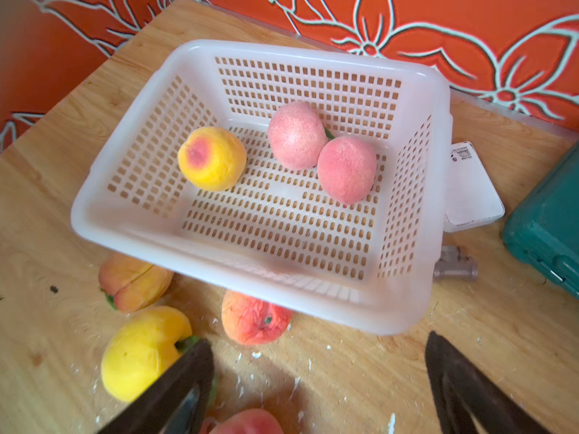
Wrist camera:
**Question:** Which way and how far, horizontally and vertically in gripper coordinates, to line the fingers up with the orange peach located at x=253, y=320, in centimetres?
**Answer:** 6.4 centimetres left; 9.9 centimetres down.

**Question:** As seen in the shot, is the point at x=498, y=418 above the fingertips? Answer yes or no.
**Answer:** No.

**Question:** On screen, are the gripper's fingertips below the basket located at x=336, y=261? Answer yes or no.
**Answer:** Yes.

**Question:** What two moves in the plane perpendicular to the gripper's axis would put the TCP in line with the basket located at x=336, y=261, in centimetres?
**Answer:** 1.7 centimetres right; 9.7 centimetres down.

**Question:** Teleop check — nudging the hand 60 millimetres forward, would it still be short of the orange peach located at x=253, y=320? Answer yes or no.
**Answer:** Yes.

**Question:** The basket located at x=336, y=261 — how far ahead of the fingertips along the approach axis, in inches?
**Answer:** About 7.2 inches.

